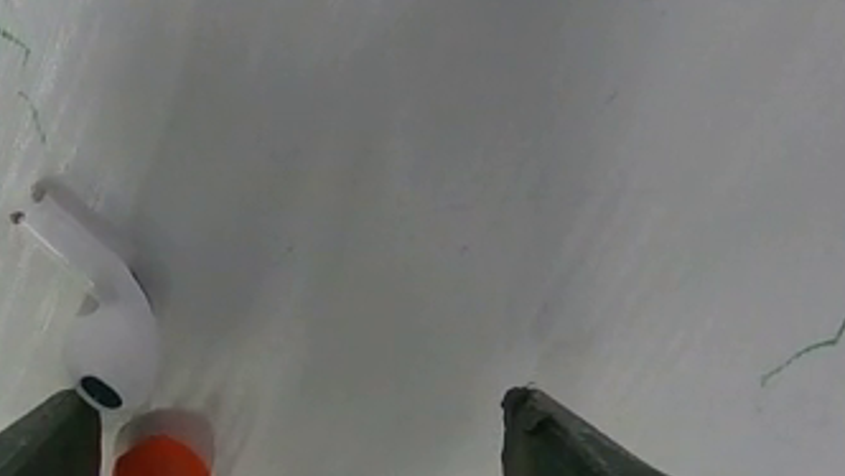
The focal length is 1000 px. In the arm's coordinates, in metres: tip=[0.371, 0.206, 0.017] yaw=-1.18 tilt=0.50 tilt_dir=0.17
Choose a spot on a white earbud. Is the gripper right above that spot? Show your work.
White earbud: pixel (113, 350)
Going straight down, the gripper lands at: (296, 390)
Error right in the image ≈ -0.027 m
Error up in the image ≈ 0.008 m
Image right, in the arm's axes = (cos(yaw), sin(yaw)) = (cos(-1.18), sin(-1.18)) = (0.381, -0.925)
Image up, in the arm's axes = (-sin(yaw), cos(yaw)) = (0.925, 0.381)
Move = error right × image right + error up × image up = -0.027 × (0.381, -0.925) + 0.008 × (0.925, 0.381) = (-0.003, 0.028) m
Goal = tip + move = (0.371, 0.206) + (-0.003, 0.028) = (0.368, 0.234) m
Distance to move = √((-0.003)² + 0.028²) = 0.028 m
Lined up (within 0.02 m)? 0.028 ≥ 0.02, so no
